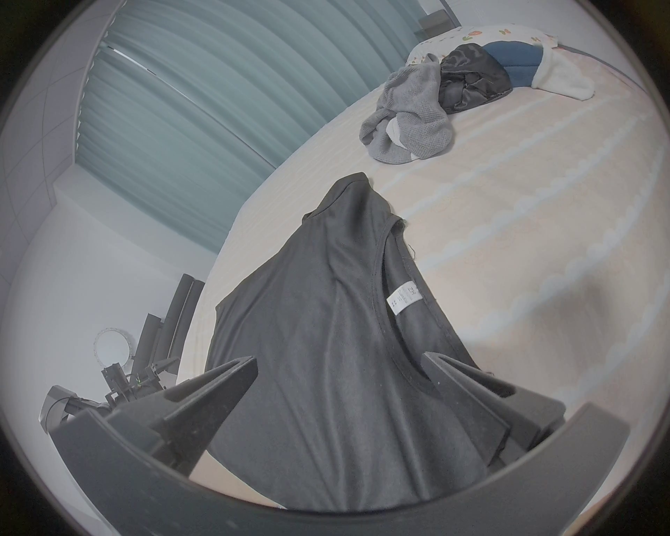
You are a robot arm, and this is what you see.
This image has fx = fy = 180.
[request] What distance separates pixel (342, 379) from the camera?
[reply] 0.162 m
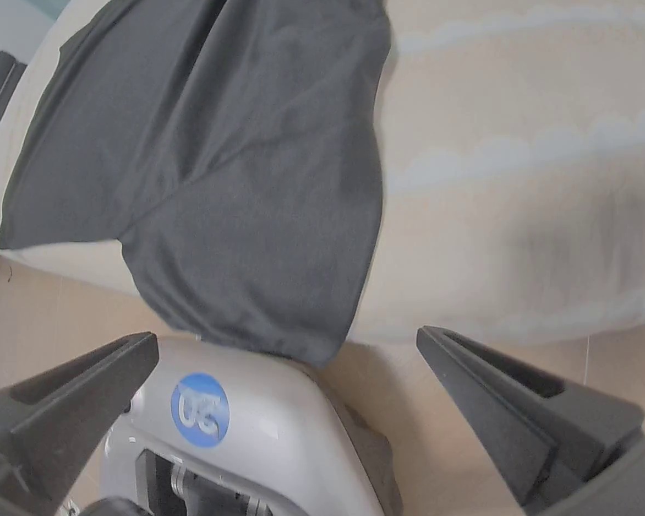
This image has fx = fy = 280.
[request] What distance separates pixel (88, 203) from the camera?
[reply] 0.195 m
